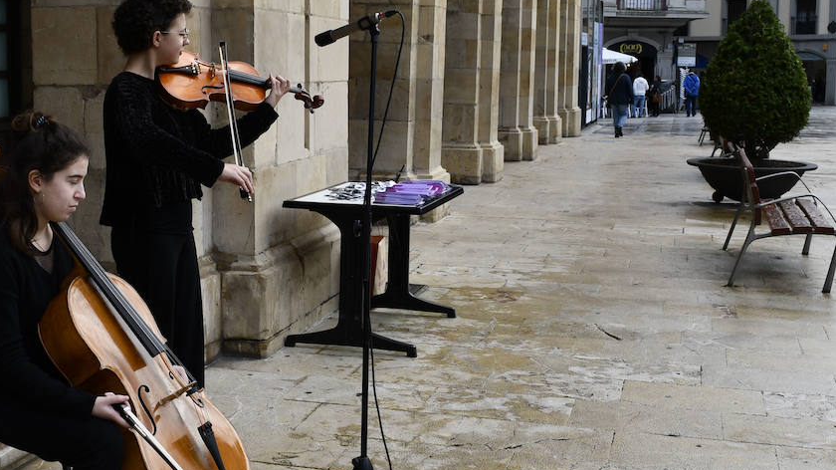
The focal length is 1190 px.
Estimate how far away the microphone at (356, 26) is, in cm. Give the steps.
Edges: (314, 42), (397, 11)
True size across the line of sight ≈ 32.9 cm
Apparent size = √((397 - 314)² + (42 - 11)²) = 89 px
Depth = focal length × true size / apparent size = 1190 × 32.9 / 89 = 439.9 cm
